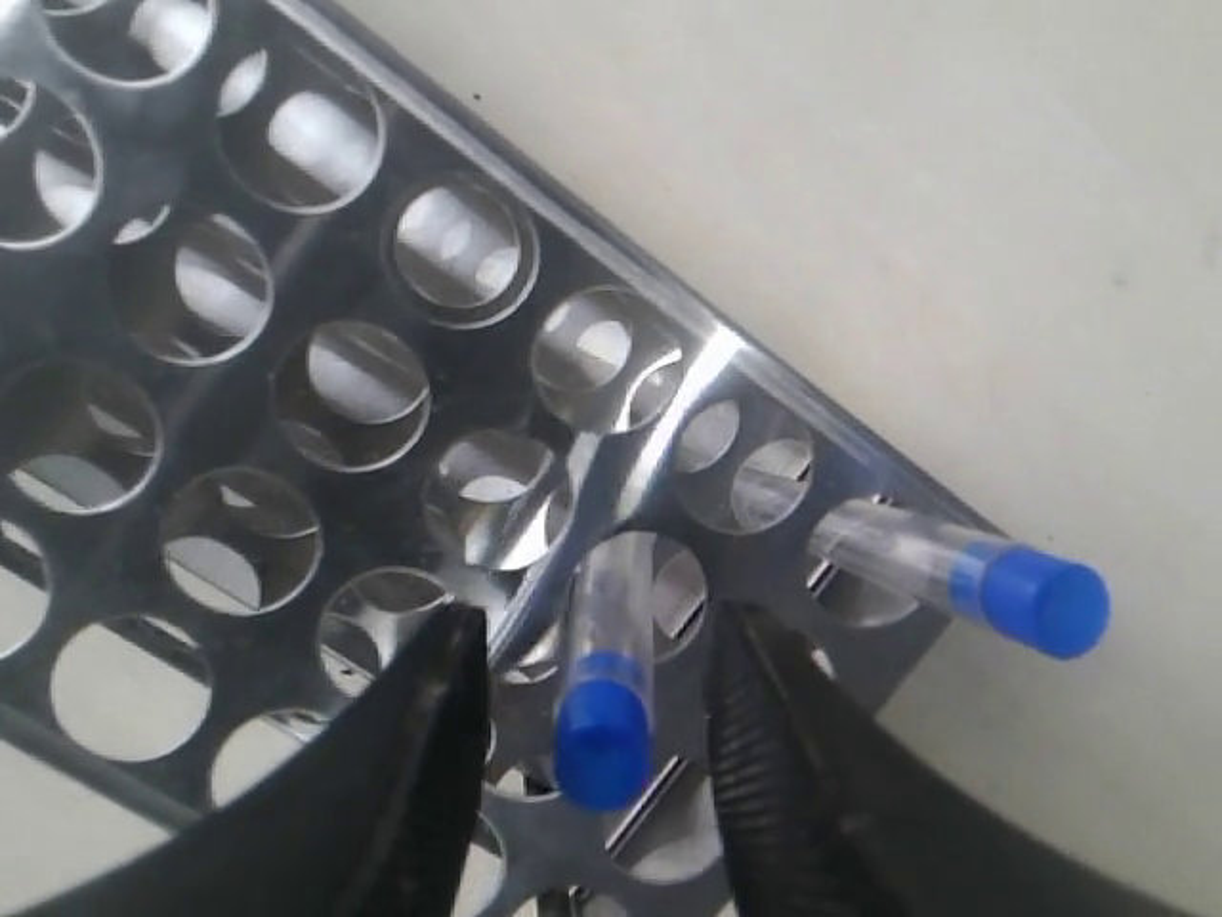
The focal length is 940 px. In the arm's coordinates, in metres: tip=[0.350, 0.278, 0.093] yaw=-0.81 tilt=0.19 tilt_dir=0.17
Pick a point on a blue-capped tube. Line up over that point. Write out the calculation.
Blue-capped tube: at (608, 717)
Going straight down, the gripper lands at: (604, 668)
Gap right in the image ≈ -0.001 m
Gap up in the image ≈ 0.000 m
Image right, in the arm's axes = (cos(yaw), sin(yaw)) = (cos(-0.81), sin(-0.81)) = (0.689, -0.724)
Image up, in the arm's axes = (-sin(yaw), cos(yaw)) = (0.724, 0.689)
Move = gap right · image right + gap up · image up = -0.001 · (0.689, -0.724) + 0.000 · (0.724, 0.689) = (-0.001, 0.001) m
Target = tip + move = (0.350, 0.278) + (-0.001, 0.001) = (0.349, 0.279) m
Distance to move = √((-0.001)² + 0.001²) = 0.001 m
Lined up before the move (within 0.02 m)? 0.001 < 0.02, so yes
